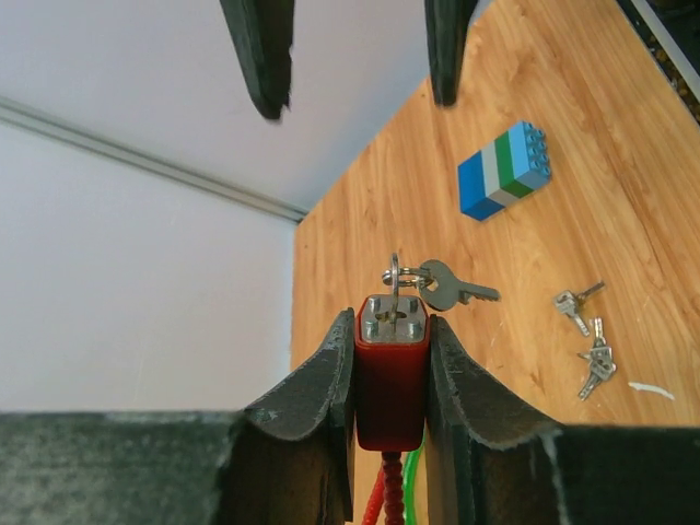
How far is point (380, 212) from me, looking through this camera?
72.9 centimetres.

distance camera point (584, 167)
42.0 centimetres.

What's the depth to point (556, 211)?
43.5 centimetres.

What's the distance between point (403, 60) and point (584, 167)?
43.2 centimetres.

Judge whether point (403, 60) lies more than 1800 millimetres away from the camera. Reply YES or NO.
NO.

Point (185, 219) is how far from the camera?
92.2 centimetres.

